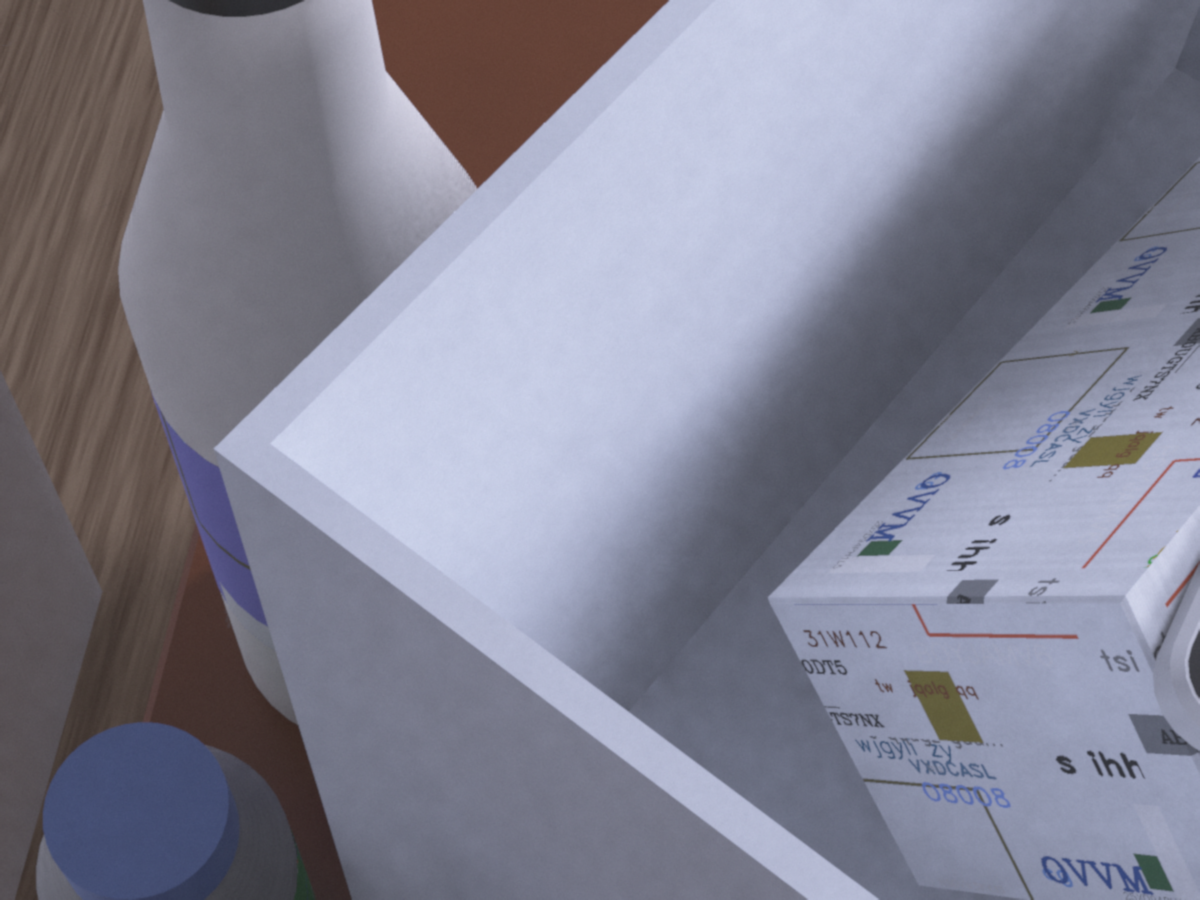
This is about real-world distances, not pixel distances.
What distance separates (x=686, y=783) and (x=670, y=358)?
12.6 centimetres

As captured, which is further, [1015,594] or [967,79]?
[967,79]

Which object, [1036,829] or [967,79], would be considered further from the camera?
[967,79]

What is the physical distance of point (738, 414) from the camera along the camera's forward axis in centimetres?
38.0

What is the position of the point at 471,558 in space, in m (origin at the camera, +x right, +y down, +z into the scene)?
(-0.019, 0.016, 0.306)

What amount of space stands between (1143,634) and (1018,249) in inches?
8.33

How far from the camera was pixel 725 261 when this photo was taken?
1.059 ft

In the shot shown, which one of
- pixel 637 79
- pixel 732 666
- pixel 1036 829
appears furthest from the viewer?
pixel 732 666

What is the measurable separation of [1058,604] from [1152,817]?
0.132 ft

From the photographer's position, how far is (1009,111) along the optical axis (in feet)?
1.363

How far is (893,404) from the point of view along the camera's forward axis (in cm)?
48.3

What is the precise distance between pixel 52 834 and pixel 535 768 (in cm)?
13.7

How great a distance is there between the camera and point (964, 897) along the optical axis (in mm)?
428

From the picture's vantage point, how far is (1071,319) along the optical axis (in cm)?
40.1

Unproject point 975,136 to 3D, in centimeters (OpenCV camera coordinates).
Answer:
(7.2, -6.0, 40.5)

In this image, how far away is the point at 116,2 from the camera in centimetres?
158.2

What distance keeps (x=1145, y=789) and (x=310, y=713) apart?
12.7 cm

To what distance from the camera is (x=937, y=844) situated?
0.366m

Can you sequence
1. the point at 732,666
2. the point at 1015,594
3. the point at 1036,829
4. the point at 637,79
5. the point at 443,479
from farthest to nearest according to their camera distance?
1. the point at 732,666
2. the point at 1036,829
3. the point at 1015,594
4. the point at 443,479
5. the point at 637,79

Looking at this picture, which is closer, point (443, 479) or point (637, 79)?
point (637, 79)

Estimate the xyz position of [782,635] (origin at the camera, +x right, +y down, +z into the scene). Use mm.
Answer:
(39, 40, 455)

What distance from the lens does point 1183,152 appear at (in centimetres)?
51.8

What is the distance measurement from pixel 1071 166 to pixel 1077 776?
0.675 feet
